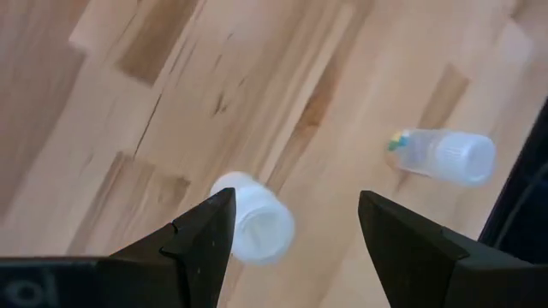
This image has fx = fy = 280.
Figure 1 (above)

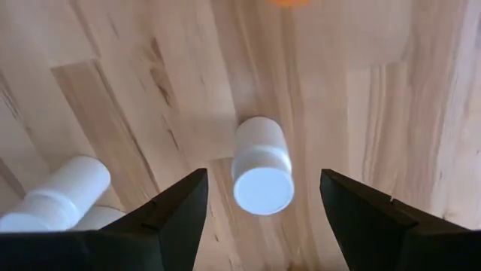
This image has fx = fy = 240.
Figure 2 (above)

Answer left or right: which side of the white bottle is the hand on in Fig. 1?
Left.
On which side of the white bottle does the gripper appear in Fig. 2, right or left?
Right.
